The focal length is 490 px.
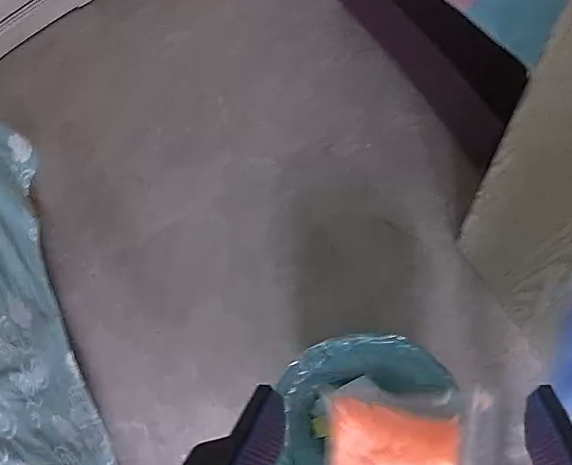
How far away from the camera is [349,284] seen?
0.86 m

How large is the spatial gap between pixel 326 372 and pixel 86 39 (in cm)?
121.2

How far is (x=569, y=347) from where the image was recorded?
62.0cm

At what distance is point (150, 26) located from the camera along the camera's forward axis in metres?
1.26

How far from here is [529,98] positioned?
452 mm

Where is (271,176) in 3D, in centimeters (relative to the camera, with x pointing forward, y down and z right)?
(98.1, -11.4, -3.1)

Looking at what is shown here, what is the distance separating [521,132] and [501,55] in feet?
0.72

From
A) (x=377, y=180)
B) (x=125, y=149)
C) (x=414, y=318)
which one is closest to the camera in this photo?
(x=414, y=318)

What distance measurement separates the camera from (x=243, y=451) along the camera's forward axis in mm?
91

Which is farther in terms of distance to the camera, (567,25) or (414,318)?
(414,318)

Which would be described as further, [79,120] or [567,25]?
[79,120]

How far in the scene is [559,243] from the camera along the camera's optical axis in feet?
1.73

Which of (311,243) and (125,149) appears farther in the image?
(125,149)

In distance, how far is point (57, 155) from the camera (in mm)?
1100

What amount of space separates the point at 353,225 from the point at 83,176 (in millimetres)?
632

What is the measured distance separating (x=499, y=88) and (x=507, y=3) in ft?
0.47

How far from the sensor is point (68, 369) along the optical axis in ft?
2.39

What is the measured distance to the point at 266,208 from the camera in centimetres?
95.2

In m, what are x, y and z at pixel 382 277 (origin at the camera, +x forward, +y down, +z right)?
(0.860, 0.081, 0.174)

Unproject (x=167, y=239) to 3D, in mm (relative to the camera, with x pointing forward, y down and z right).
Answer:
(955, 9, -239)

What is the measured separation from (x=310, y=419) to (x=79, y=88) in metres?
1.03

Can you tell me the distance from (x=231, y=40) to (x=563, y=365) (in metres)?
1.05

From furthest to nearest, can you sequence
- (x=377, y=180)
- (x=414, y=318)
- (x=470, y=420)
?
(x=377, y=180)
(x=414, y=318)
(x=470, y=420)
